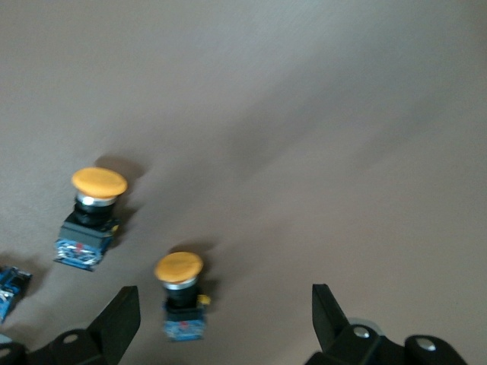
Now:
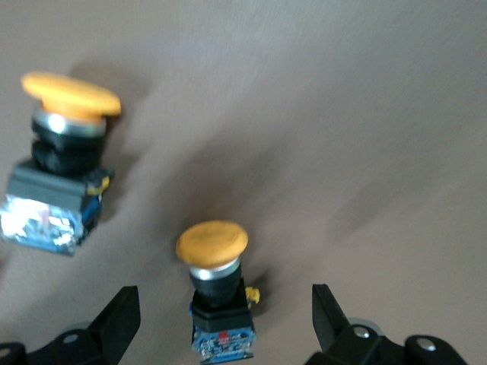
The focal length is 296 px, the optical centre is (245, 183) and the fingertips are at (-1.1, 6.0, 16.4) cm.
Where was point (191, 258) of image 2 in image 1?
[163, 277]
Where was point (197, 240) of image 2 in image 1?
[169, 265]
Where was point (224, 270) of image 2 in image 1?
[185, 284]
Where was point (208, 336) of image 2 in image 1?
[175, 324]
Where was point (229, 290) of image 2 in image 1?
[188, 296]
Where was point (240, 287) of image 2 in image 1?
[196, 294]
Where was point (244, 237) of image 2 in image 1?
[200, 265]
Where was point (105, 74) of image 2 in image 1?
[118, 163]
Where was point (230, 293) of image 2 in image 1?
[189, 298]
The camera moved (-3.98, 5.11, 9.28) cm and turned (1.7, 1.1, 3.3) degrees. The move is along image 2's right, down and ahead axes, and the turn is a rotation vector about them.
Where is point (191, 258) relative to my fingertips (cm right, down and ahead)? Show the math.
In image 1: (163, 277)
Lens distortion: small
With the camera's turn undone = (163, 277) rotated by (-1.7, -1.1, -3.3) degrees = (162, 292)
Disparity in y = 292 - 258 = 34 px
Pixels from centre = 292 - 183 = 109 px
Depth = (focal length · move down - pixels from centre · move ahead) / disparity = (296 · 5.11 - 109 · 9.28) / 34 = (1512.56 - 1011.52) / 34 = 501.04 / 34 = 14.7 cm
Right of the camera = (x - centre x) · depth / focal length = (191 - 245) · 14.7 / 296 = -2.7 cm
Down from the camera = (y - centre y) · depth / focal length = (258 - 183) · 14.7 / 296 = 3.7 cm
Offset = (right, down, depth) - fingertips = (-2.7, 3.7, 14.7) - (-1.1, 6.0, 16.4) = (-1.6, -2.3, -1.7) cm
Between the fingers? no
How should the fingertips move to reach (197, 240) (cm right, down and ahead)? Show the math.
In image 1: (169, 265)
Lens distortion: small
With the camera's turn undone = (169, 265) rotated by (-1.7, -1.1, -3.3) degrees = (167, 279)
Disparity in y = 279 - 240 = 39 px
Pixels from centre = 279 - 183 = 96 px
Depth = (focal length · move down - pixels from centre · move ahead) / disparity = (296 · 5.11 - 96 · 9.28) / 39 = (1512.56 - 890.88) / 39 = 621.68 / 39 = 15.9 cm
Right of the camera = (x - centre x) · depth / focal length = (197 - 245) · 15.9 / 296 = -2.6 cm
Down from the camera = (y - centre y) · depth / focal length = (240 - 183) · 15.9 / 296 = 3.1 cm
Offset = (right, down, depth) - fingertips = (-2.6, 3.1, 15.9) - (-1.1, 6.0, 16.4) = (-1.5, -2.9, -0.5) cm
Between the fingers? no
